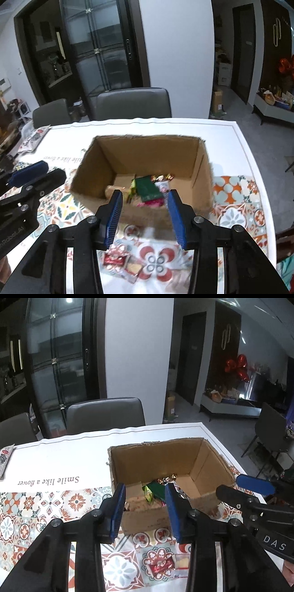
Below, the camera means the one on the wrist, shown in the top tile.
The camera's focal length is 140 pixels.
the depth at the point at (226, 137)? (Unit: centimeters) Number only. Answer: 47.5
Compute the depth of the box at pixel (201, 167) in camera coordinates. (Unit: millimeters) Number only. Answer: 253
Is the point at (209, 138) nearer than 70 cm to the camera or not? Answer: Yep.
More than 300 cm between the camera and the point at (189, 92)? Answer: Nope.
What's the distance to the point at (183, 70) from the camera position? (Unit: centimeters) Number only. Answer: 109.2
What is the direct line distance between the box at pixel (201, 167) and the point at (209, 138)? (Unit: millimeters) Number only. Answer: 270
